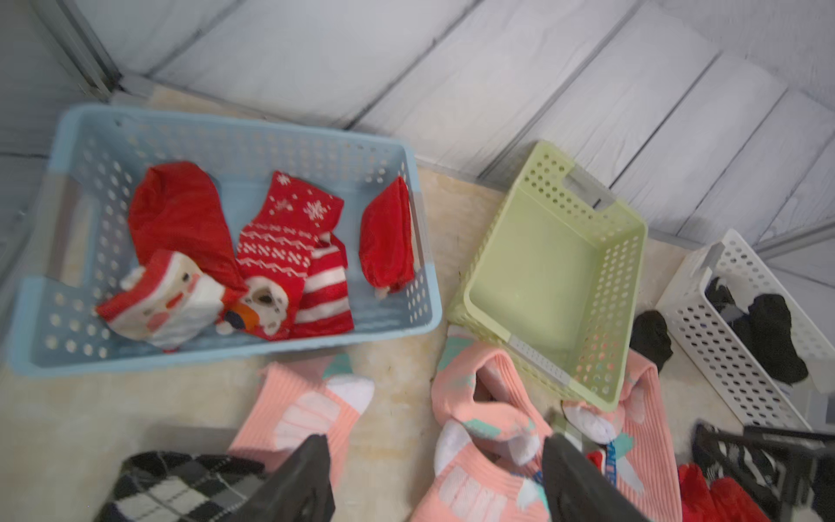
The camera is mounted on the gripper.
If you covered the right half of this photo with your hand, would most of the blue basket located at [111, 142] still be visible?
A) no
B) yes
B
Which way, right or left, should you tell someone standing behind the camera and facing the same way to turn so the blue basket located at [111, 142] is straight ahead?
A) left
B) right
A
